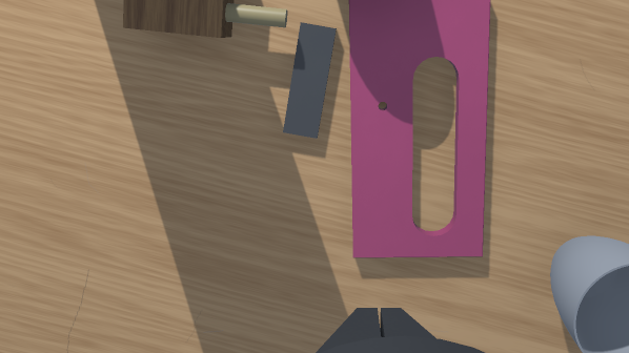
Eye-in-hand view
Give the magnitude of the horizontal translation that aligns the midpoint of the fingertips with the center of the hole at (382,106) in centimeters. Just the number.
3.2

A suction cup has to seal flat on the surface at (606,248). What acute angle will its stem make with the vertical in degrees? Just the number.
85

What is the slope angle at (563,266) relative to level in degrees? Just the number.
81

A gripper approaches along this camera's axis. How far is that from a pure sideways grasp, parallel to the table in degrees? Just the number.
75

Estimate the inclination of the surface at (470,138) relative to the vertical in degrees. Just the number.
90

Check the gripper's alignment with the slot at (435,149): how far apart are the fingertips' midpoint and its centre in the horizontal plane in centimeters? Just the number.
4.4

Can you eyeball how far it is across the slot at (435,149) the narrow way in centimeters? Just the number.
2.7

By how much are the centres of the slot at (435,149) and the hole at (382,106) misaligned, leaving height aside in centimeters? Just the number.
4.1

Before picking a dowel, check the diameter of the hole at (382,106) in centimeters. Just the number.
0.5

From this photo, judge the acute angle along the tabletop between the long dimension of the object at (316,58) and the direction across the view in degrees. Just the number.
80

